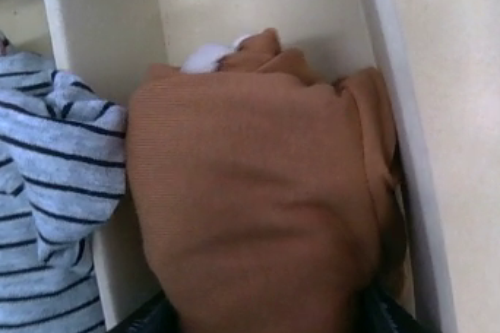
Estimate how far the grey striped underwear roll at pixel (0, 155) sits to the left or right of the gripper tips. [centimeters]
left 5.8 centimetres

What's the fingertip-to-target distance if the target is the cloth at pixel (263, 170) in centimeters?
4.7 centimetres

